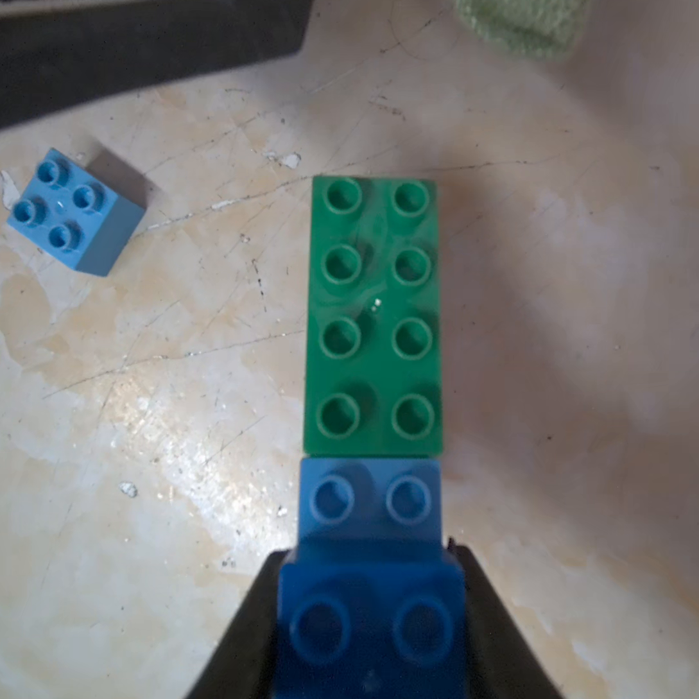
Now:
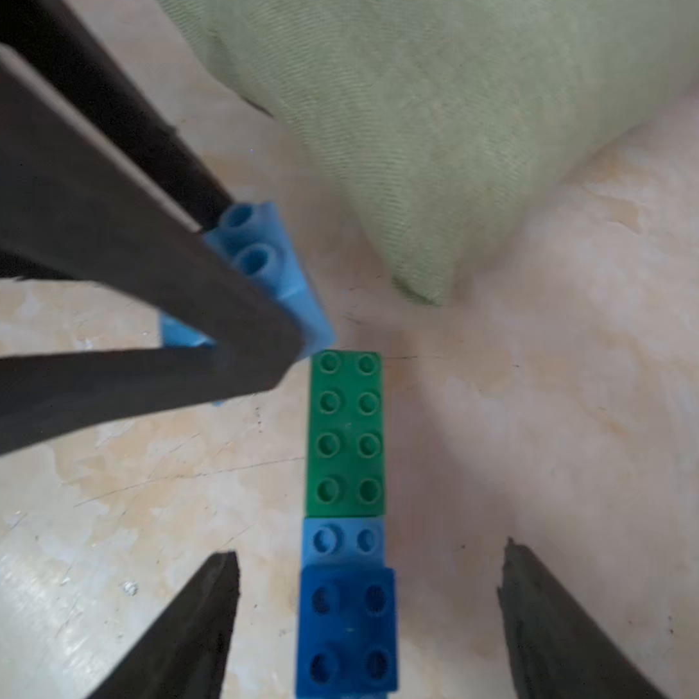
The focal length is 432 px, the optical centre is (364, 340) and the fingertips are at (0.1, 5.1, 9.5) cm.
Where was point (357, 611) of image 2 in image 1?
[386, 651]
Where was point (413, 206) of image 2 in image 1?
out of view
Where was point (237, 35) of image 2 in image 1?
out of view
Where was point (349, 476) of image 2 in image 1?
[378, 390]
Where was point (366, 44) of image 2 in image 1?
out of view
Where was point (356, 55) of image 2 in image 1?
out of view
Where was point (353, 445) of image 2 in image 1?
[386, 338]
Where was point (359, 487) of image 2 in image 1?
[395, 410]
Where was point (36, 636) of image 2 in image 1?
[38, 537]
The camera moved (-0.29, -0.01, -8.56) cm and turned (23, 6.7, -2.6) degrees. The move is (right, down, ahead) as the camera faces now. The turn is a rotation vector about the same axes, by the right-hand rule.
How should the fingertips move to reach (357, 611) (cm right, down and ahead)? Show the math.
Same point in image 1: (386, 651)
Lens distortion: small
With the camera's turn undone = (386, 651) rotated by (-23, -6.7, 2.6) degrees = (305, 1054)
Parallax in y = 1054 - 611 = 443 px
Pixels from centre = 1054 - 340 = 714 px
Depth = (focal length × move down - pixels from centre × move ahead) / parallax = (432 × (-0.01) - 714 × (-8.56)) / 443 = (-4.32 - (-6111.84)) / 443 = 6107.52 / 443 = 13.8 cm
Right of the camera ≈ -0.2 cm
Down from the camera ≈ 8.1 cm
Offset = (right, down, depth) - fingertips = (-0.2, 8.1, 13.8) - (0.1, 5.1, 9.5) = (-0.3, 3.0, 4.3) cm
Is that point where the fingertips would close? no
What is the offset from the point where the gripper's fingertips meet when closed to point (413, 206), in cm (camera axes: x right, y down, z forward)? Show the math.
Same point in image 1: out of view, so can't triangulate
Depth ≈ 18.9 cm
Right of the camera ≈ 2.2 cm
Down from the camera ≈ -5.5 cm
Offset = (right, down, depth) - fingertips = (2.2, -5.5, 18.9) - (0.1, 5.1, 9.5) = (2.1, -10.6, 9.4) cm
Is that point where the fingertips would close? no
